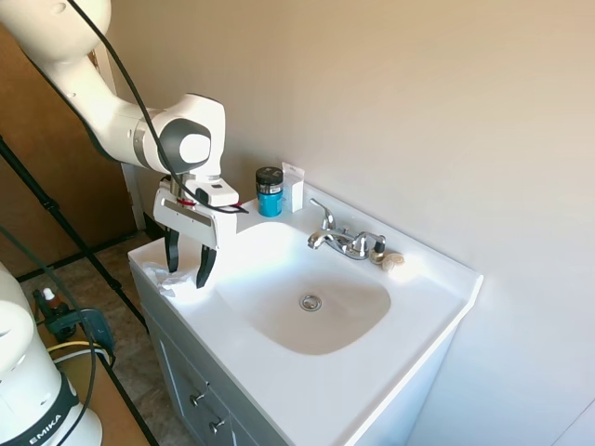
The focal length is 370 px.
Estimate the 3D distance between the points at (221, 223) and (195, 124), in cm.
16.7
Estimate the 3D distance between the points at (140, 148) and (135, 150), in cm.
1.4
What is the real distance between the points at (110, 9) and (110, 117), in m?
0.196
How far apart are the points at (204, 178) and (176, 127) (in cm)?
12.3
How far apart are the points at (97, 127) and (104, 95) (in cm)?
4.9
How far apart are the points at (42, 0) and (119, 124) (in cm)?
22.5
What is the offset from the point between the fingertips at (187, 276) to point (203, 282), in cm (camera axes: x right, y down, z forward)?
3.9, 0.6, -3.0
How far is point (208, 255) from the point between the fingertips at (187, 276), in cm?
9.0
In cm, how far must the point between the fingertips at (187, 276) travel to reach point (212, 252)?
9.5
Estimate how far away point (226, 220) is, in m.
0.634
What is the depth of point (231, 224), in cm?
64.6
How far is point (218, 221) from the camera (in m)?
0.622
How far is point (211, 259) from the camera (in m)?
0.688
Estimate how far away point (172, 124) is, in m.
0.530
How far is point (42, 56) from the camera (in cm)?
39.7
